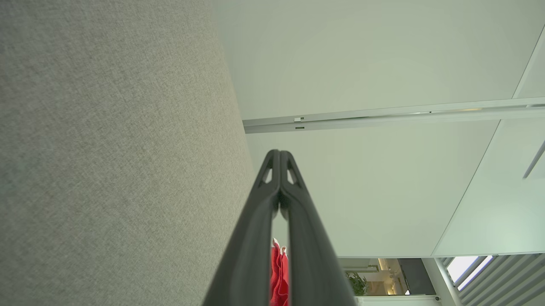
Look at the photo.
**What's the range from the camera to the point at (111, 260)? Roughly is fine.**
Roughly 14 centimetres.

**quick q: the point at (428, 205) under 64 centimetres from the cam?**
No.

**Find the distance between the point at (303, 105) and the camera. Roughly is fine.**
Roughly 72 centimetres.

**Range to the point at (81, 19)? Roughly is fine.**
Roughly 12 centimetres.

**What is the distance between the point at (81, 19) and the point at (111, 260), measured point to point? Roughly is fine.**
Roughly 16 centimetres.

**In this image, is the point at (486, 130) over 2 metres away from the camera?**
No.

